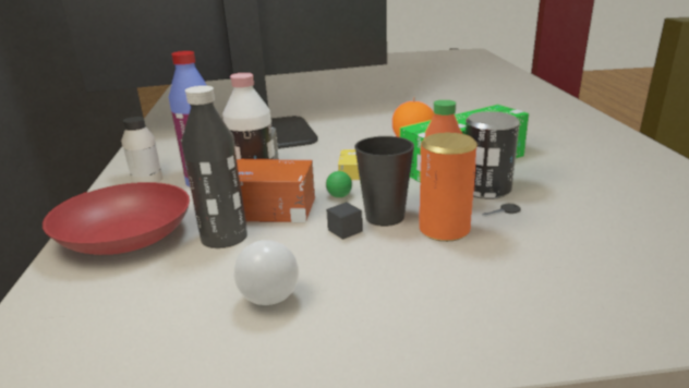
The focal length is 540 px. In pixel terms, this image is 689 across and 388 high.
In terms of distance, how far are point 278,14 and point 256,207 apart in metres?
0.422

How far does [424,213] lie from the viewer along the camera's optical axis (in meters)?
0.664

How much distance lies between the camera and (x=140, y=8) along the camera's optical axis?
921mm

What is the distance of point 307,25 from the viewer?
39.57 inches

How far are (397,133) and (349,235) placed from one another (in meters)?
0.345

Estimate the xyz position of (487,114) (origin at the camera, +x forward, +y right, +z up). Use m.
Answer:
(0.769, 0.205, 0.112)

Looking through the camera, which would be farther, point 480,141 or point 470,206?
point 480,141

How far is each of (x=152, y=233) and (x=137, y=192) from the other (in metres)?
0.152

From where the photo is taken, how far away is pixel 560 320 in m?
0.515

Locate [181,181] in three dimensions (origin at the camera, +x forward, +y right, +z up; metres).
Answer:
(0.877, -0.259, 0.019)

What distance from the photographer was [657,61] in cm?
219.6

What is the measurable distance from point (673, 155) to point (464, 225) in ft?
1.586

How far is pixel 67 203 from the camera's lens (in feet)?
2.373

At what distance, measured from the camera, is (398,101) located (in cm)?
125.9

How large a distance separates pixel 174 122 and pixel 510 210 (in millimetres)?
500

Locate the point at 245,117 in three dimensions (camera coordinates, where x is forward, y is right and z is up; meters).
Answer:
(0.765, -0.136, 0.106)

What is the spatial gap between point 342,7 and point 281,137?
263mm

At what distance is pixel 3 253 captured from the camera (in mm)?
923

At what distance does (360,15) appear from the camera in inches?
40.33
